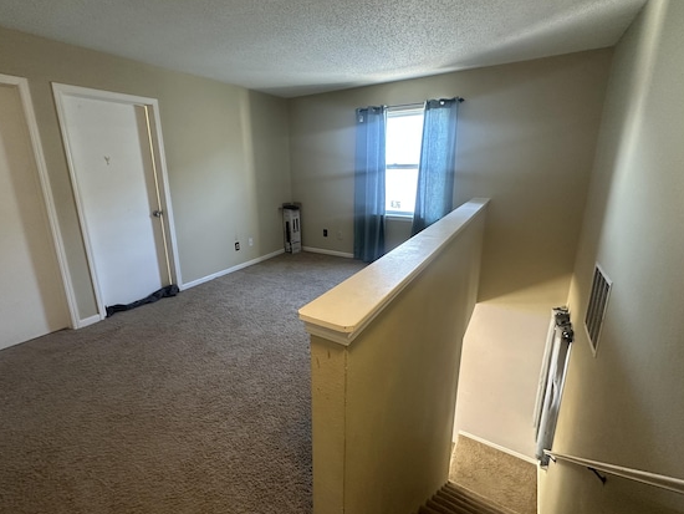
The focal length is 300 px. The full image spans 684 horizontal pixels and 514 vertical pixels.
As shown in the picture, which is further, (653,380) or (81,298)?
(81,298)

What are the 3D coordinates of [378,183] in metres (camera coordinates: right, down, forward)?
(0.49, -1.03, 4.19)

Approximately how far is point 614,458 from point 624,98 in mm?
2331

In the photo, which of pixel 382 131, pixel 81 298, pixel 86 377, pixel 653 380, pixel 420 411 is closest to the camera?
pixel 653 380

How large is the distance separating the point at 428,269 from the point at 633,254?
1.14 metres

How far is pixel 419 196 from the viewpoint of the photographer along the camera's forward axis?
395 cm

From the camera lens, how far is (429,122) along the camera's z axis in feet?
12.1

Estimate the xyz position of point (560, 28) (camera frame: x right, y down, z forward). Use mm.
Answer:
(1688, -1793, 2397)

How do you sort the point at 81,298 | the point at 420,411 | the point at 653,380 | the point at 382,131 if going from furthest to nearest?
1. the point at 382,131
2. the point at 81,298
3. the point at 420,411
4. the point at 653,380

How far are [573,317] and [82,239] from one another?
4.53 meters

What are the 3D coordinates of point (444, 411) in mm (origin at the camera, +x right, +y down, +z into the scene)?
(733, 1114, 2328)

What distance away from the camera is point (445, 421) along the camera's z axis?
2.42m

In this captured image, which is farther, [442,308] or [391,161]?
[391,161]

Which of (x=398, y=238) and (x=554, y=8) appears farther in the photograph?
(x=398, y=238)

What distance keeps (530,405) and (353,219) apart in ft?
11.1

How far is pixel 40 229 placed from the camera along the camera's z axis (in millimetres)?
2362

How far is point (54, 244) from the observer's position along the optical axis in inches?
94.4

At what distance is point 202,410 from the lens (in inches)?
71.9

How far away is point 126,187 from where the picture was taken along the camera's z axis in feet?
9.48

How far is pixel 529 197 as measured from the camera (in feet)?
11.4

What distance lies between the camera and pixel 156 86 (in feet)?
9.55

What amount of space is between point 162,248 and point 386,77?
131 inches

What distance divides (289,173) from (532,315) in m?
3.87
